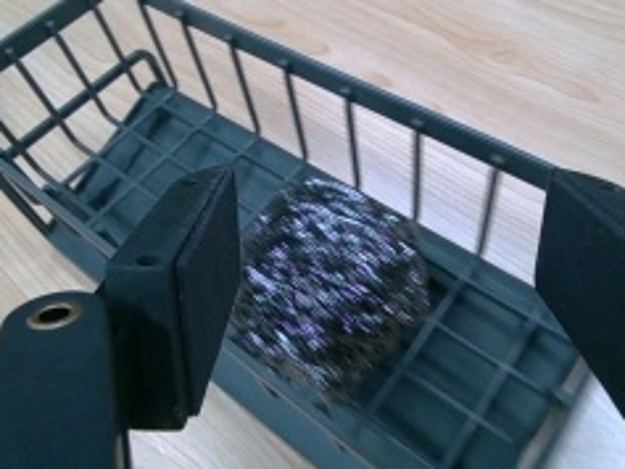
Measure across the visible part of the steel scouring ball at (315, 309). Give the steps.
Real size ~ 5.2 cm
Edges: (280, 370), (377, 204)
Size in the image = sqrt((377 - 280)**2 + (370 - 204)**2) = 192 px
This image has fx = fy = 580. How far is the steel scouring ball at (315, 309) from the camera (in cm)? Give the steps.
Depth = focal length * real size / size in the image = 580 * 5.2 / 192 = 15.7 cm
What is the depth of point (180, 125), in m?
0.27
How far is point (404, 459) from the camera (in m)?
0.18
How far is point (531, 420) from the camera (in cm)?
18.5
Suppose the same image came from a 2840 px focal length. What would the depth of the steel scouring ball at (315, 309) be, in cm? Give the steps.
Depth = focal length * real size / size in the image = 2840 * 5.2 / 192 = 76.9 cm
